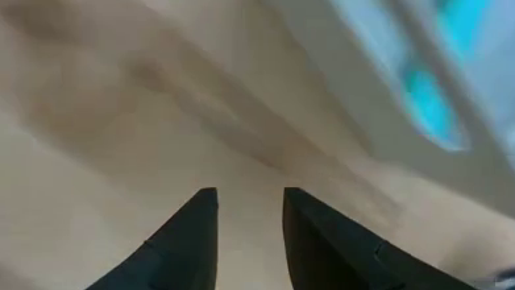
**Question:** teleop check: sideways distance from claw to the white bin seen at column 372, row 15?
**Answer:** Should be 5.0 cm right.

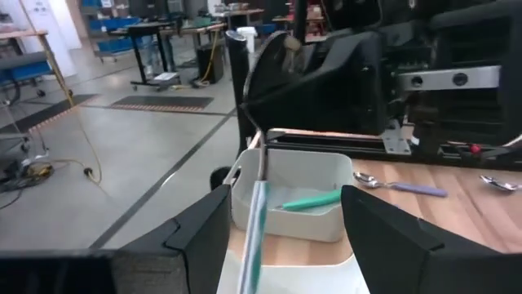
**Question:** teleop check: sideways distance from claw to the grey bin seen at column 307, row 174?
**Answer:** Should be 7.0 cm right.

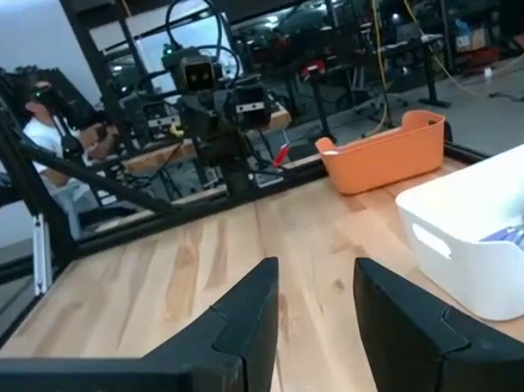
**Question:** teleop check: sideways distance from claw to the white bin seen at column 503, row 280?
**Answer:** Should be 14.9 cm right.

